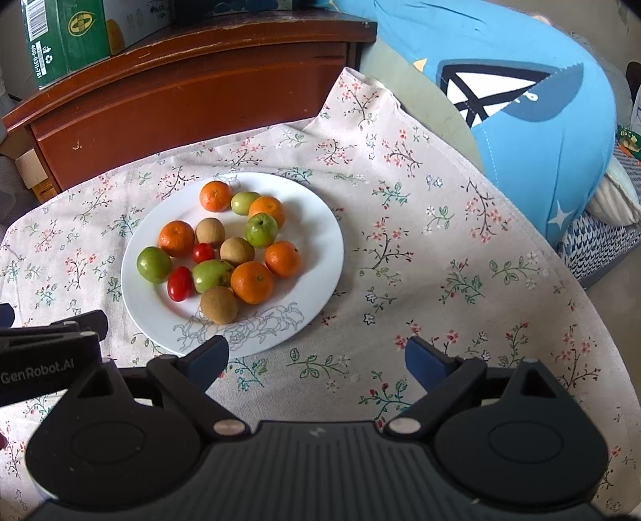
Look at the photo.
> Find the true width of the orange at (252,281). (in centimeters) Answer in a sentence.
The width across the orange at (252,281) works out to 3.0 cm.
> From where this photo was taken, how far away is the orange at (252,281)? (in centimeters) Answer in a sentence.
The range from the camera to the orange at (252,281) is 21.3 cm.
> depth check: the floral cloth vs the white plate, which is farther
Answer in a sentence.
As for the floral cloth and the white plate, the farther away is the floral cloth.
